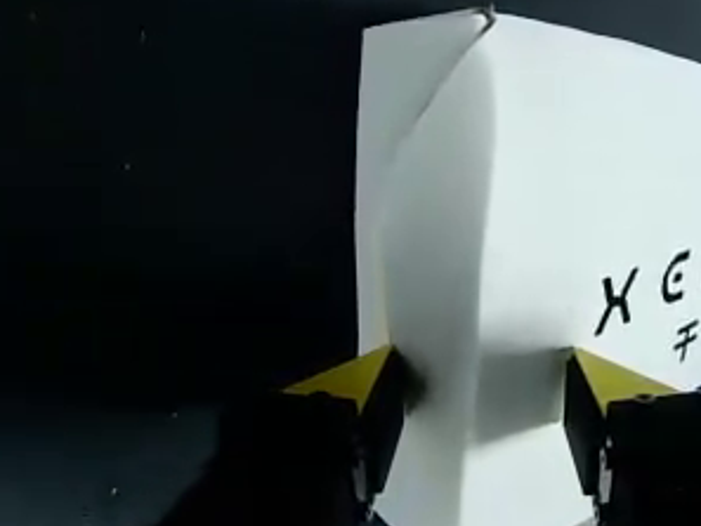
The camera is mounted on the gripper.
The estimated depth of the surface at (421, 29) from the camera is 0.084 meters.
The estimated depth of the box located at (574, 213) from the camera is 0.091 meters.
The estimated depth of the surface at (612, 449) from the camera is 0.068 meters.
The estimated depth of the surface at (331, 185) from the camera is 0.113 meters.
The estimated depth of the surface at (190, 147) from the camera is 0.098 meters.
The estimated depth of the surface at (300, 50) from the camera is 0.100 meters.
